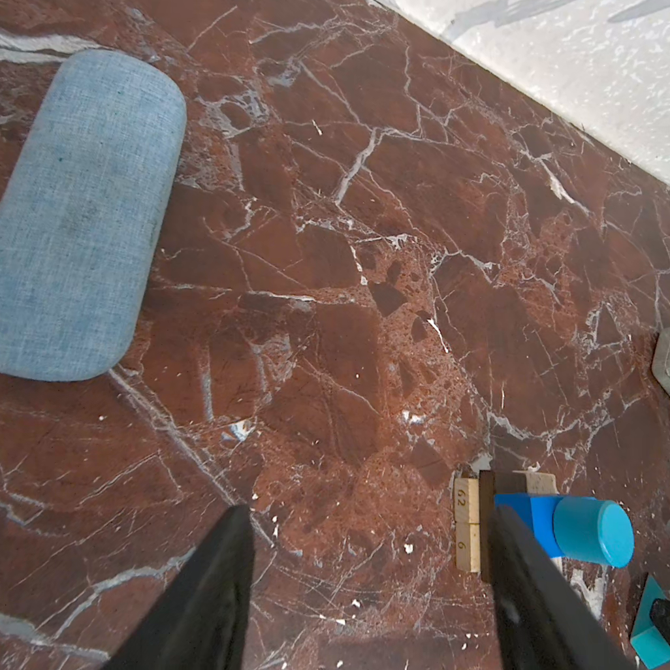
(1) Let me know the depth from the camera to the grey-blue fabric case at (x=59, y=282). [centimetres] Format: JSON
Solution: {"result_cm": 18.3}
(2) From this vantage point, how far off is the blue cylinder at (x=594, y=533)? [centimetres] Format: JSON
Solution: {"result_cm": 23.2}
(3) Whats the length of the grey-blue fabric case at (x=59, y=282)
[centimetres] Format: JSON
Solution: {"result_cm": 15.6}
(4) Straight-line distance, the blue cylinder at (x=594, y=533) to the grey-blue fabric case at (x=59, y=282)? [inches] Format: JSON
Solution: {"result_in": 11.0}
